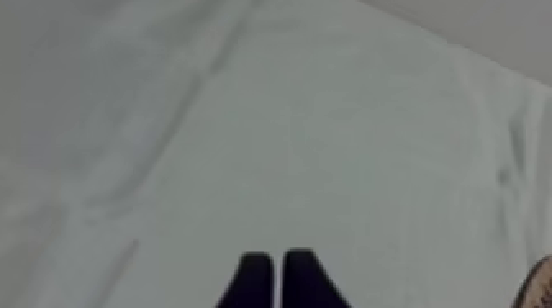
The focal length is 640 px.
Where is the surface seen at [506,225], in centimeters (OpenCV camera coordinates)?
(16.4, 5.2, 43.0)

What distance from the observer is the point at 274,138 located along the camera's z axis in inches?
16.97

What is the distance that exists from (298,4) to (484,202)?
0.854ft

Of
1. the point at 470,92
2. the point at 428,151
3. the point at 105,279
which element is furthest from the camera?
the point at 470,92

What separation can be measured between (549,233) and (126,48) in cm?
34.5

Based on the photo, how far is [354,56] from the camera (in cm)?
54.1

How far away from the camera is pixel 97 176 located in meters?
0.368

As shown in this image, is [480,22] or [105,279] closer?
[105,279]

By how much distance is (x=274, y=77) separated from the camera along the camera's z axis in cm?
48.5

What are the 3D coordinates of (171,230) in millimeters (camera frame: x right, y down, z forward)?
(-59, 43, 352)

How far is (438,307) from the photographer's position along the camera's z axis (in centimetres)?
35.9

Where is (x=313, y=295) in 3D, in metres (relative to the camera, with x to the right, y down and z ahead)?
(0.006, 0.023, 0.099)

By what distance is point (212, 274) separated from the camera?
0.336 meters

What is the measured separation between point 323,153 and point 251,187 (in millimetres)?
68

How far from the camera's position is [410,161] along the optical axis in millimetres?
454

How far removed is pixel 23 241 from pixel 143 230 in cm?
6.7

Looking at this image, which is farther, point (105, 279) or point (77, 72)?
point (77, 72)

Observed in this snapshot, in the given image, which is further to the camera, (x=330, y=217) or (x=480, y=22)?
(x=480, y=22)

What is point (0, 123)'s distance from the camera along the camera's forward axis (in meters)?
0.377

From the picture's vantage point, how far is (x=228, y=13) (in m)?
0.535

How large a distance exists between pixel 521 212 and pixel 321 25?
24.4cm

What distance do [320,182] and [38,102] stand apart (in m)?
0.194

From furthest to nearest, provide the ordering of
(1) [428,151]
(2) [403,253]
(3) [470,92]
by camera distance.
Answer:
(3) [470,92] → (1) [428,151] → (2) [403,253]
